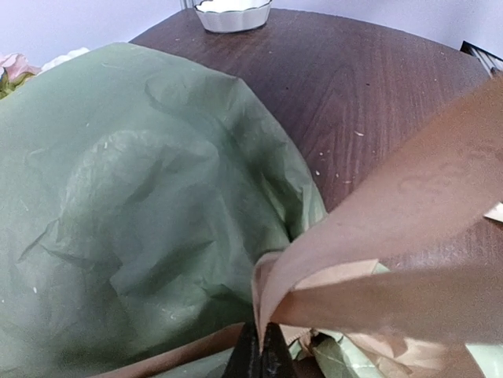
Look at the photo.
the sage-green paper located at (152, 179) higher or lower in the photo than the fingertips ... higher
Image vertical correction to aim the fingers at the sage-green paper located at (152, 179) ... up
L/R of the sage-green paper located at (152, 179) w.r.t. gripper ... left
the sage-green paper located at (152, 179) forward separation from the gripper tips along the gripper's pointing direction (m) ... 0.037
